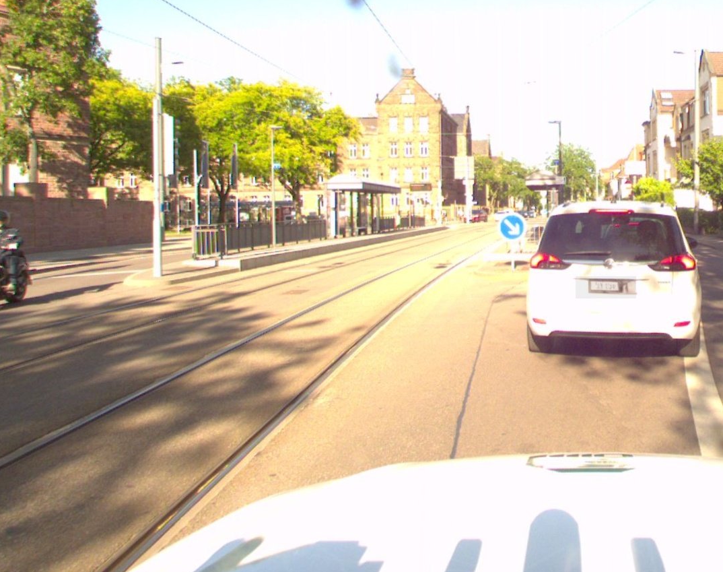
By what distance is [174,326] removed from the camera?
10557 millimetres

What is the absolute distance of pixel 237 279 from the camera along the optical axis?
17.4 meters

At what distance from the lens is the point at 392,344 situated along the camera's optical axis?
795 cm

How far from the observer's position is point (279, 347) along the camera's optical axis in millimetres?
8394

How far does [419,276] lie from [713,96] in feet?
126

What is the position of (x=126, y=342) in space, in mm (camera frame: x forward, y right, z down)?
(9557, -2665, 627)

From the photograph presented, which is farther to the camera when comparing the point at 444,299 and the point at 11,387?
the point at 444,299

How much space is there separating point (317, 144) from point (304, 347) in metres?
53.1

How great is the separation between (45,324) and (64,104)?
28.7 metres

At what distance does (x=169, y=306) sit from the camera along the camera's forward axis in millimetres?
13018

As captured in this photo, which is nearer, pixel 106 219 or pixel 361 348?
pixel 361 348

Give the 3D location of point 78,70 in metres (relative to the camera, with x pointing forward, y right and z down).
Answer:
(38.11, -13.43, -10.97)

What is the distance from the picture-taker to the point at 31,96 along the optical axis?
3593 cm

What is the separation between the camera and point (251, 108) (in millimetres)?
58220

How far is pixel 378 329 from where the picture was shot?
9078mm

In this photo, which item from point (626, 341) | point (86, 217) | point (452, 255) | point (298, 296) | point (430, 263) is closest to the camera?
point (626, 341)

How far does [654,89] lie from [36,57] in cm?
5175

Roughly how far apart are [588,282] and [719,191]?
28.9 m

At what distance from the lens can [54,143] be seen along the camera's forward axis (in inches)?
1724

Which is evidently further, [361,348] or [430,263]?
[430,263]

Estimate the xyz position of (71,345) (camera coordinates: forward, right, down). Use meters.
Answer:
(9.73, -3.31, 0.64)

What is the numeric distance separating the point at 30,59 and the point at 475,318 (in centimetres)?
3266

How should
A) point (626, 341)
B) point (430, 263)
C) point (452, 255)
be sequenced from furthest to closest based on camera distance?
point (452, 255)
point (430, 263)
point (626, 341)
